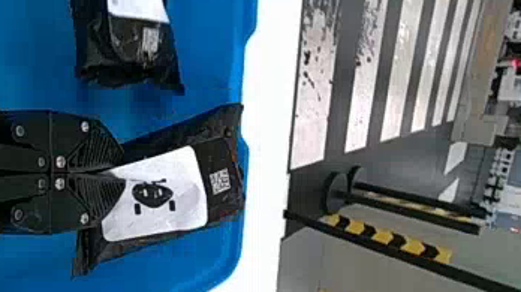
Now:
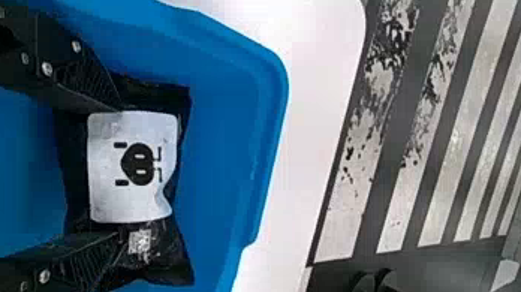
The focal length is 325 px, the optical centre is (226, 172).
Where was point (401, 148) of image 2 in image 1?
[354, 47]
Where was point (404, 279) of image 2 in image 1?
[373, 172]
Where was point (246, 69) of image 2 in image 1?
out of view
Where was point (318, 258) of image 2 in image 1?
[293, 165]
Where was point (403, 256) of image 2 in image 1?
[369, 152]
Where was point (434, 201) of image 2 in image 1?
[390, 95]
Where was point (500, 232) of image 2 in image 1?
[449, 118]
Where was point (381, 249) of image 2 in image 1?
[348, 148]
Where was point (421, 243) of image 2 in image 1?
[383, 137]
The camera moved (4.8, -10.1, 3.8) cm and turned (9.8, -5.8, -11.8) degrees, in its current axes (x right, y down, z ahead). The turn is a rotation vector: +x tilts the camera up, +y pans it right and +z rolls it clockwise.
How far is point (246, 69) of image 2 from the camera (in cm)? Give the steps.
In image 1: out of view, so can't triangulate
Depth ≈ 18.6 cm
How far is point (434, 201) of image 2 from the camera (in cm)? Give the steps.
In image 1: (390, 95)
Lens distortion: small
With the camera's turn undone = (390, 95) rotated by (-9.8, 5.8, 11.8) degrees = (438, 189)
Disparity in y = 189 − 201 = -12 px
Pixels from centre = 189 − 172 = 17 px
Depth = (focal length × move down − pixels from centre × move ahead) / disparity = (325 × (-10.1) − 17 × 3.8) / (-12) = (-3282.5 − 64.6) / (-12) = -3347.1 / (-12) = 278.9 cm
